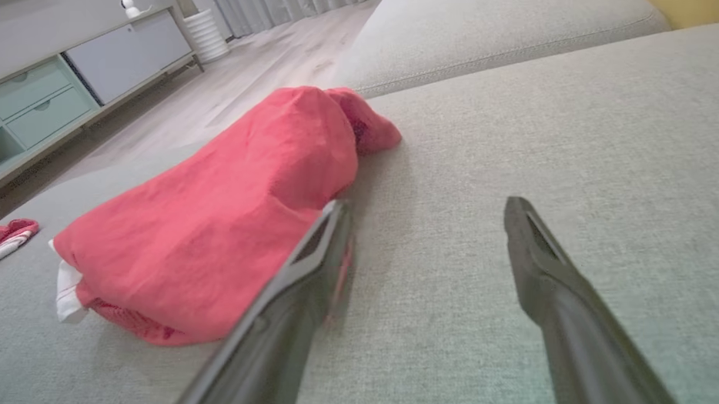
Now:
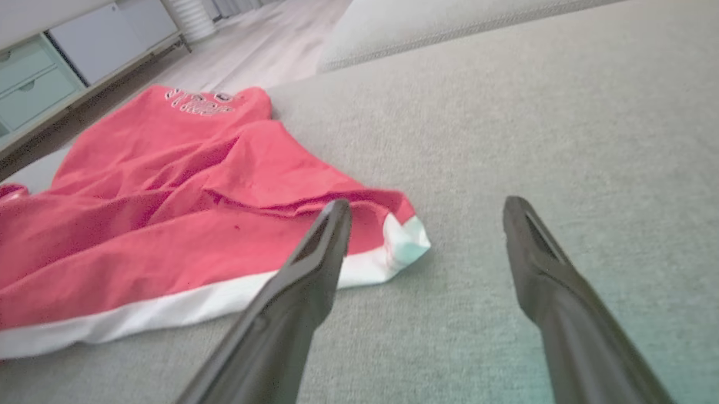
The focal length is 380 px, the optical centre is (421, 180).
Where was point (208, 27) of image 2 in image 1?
[221, 47]
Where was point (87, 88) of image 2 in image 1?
[101, 107]
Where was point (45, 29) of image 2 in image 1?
[62, 50]
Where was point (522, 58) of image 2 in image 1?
[532, 104]
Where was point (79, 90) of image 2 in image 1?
[94, 109]
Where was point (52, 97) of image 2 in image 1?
[67, 116]
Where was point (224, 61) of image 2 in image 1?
[235, 82]
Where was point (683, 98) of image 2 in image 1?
[698, 157]
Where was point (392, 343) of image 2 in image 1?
out of view
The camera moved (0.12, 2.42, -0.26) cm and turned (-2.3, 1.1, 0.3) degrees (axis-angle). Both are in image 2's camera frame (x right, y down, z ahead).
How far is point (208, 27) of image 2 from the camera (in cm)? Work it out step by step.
Match in image 1: (221, 47)
Lens distortion: small
With the camera's turn undone = (221, 47) rotated by (2.3, -1.1, -0.3) degrees = (208, 29)
Disparity in y = 29 − 27 = 2 px, too small to triangulate
Depth by eye ≈ 302.9 cm
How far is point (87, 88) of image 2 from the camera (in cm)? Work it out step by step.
Match in image 1: (101, 107)
Lens distortion: too large to triangulate
Depth by eye ≈ 197.9 cm
